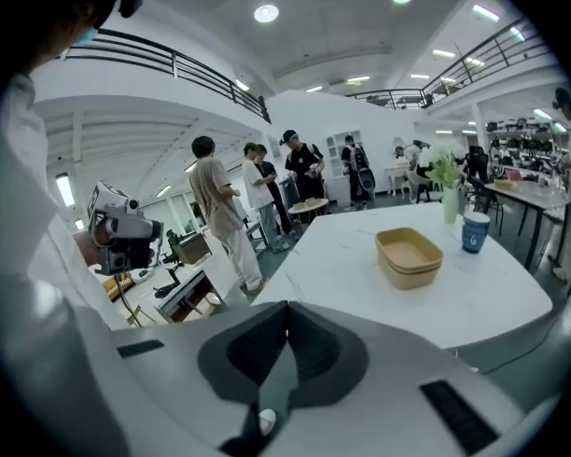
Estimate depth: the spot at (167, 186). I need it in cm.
386.8 cm.

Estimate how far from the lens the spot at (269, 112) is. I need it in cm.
359.5 cm.

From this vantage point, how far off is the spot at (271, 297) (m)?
0.328 m.

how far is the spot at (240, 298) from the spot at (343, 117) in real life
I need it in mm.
4398 mm.

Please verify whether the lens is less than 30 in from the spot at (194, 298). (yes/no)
No.

